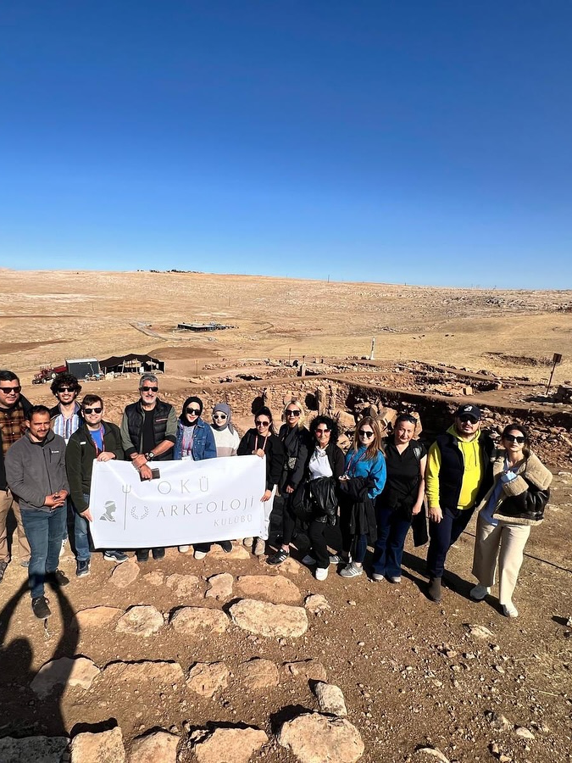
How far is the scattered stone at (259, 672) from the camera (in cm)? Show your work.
Edge pixels: (239, 674), (280, 674)
True size ≈ 37.9 cm
Size in the image = 280 − 239 = 41 px
Focal length ≈ 420 px
Depth = focal length × true size ÷ size in the image = 420 × 37.9 ÷ 41 = 388.2 cm
